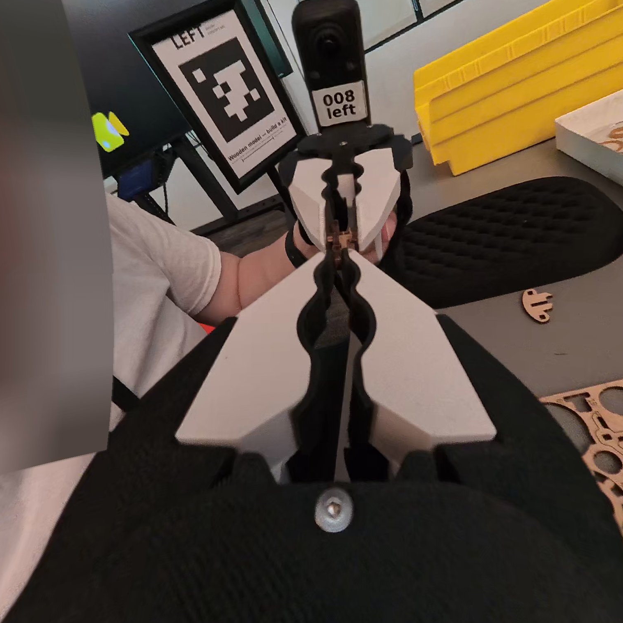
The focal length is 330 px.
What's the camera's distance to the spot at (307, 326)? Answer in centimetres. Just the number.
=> 10.0
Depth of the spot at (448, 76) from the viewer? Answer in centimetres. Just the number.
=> 45.7
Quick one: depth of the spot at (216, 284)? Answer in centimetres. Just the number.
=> 42.7
